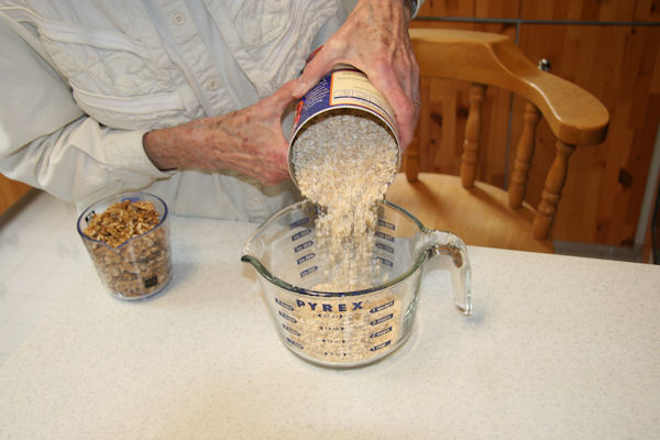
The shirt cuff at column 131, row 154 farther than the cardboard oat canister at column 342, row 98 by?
9.3 inches
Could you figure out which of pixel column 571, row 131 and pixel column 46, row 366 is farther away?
pixel column 571, row 131
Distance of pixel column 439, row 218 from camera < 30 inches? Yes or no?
no
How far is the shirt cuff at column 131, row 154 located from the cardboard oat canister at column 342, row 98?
14.3 inches
